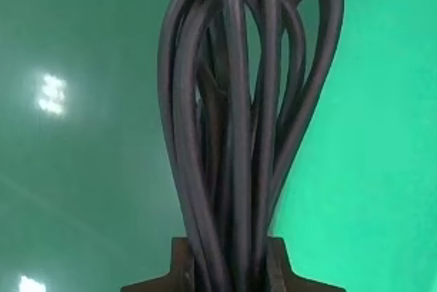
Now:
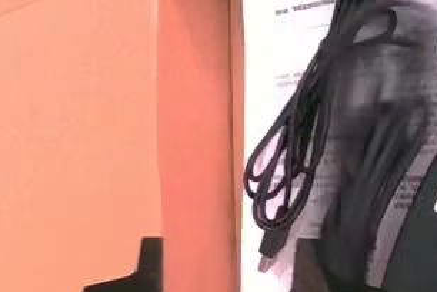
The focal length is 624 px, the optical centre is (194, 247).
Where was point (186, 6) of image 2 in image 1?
out of view
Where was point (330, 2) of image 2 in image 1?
out of view
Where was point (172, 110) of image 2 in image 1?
out of view
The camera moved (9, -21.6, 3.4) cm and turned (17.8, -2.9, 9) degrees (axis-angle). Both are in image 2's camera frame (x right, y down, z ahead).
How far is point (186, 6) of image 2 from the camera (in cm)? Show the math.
In image 1: out of view, so can't triangulate
Depth by eye ≈ 28.4 cm
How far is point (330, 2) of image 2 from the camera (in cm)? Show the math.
In image 1: out of view, so can't triangulate
Depth by eye ≈ 26.4 cm
